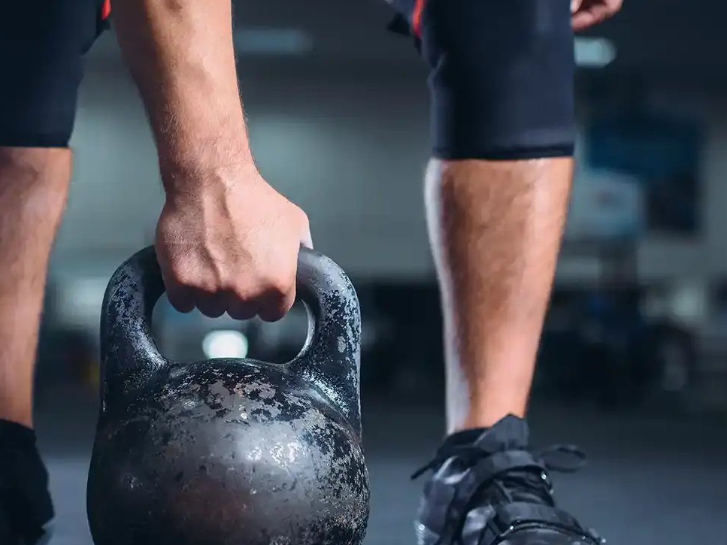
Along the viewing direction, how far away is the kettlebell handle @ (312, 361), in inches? 40.5
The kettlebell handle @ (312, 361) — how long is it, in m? 0.182
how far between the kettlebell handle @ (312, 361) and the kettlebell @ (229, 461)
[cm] 11.9
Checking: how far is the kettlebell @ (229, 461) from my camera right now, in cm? 94.8
